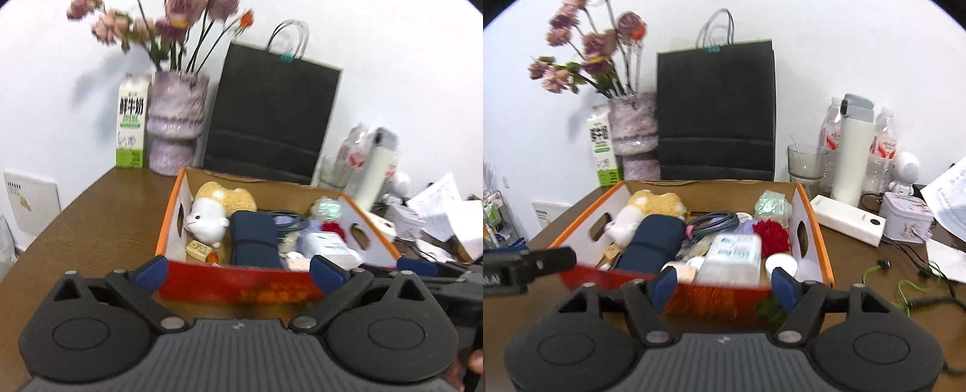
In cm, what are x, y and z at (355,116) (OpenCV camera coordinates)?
(32.9, -24.3, 54.5)

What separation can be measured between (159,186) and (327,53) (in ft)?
1.763

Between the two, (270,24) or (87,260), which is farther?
(270,24)

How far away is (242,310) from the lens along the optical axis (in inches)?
9.57

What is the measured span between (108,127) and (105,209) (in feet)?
1.142

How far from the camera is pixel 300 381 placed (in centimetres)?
3.7

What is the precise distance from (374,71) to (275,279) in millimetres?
621

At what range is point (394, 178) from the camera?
0.584 m

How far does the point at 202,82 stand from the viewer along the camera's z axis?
433 mm

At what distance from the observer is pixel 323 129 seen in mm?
459

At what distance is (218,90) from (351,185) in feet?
1.335

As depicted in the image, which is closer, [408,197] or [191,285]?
[191,285]

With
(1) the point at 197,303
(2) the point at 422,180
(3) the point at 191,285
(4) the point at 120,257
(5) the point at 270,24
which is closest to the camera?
(3) the point at 191,285

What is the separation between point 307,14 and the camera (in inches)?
16.27

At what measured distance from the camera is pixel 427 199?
59.6 centimetres

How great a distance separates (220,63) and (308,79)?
22.4 cm

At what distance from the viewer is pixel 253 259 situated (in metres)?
0.268

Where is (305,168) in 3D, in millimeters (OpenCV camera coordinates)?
(152, -77, 505)

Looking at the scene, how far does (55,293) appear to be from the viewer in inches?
2.49

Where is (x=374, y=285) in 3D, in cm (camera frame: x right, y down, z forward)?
(5.9, 3.7, 8.2)

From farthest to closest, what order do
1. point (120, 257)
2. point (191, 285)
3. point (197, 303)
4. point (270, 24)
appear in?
point (270, 24), point (120, 257), point (197, 303), point (191, 285)

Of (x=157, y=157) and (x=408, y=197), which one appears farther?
(x=408, y=197)

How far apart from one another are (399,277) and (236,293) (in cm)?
18.2
